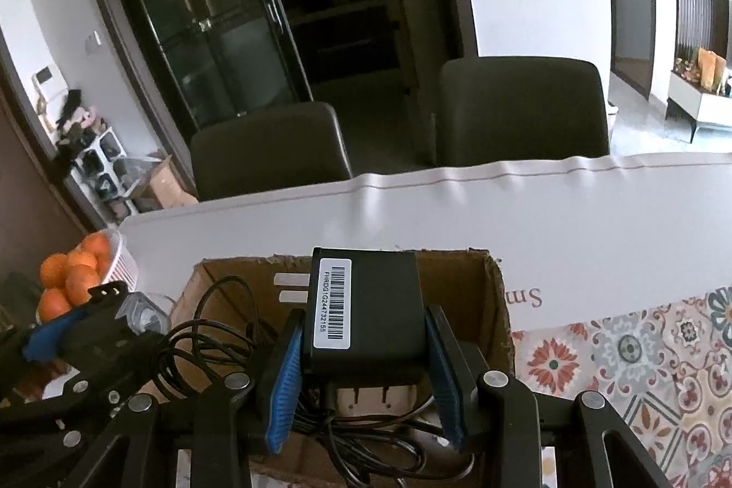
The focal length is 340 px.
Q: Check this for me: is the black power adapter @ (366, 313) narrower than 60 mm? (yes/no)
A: yes
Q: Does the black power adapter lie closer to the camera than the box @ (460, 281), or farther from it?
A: closer
